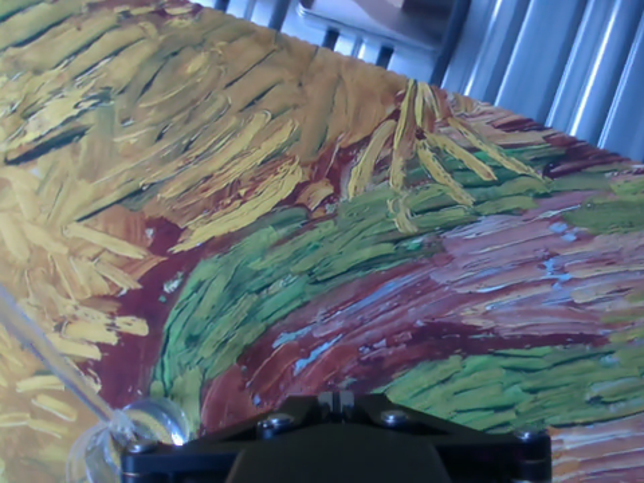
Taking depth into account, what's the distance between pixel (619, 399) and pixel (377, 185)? 225mm
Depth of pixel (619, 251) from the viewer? 415mm
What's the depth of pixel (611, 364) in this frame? 417mm
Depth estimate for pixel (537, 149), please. 417mm
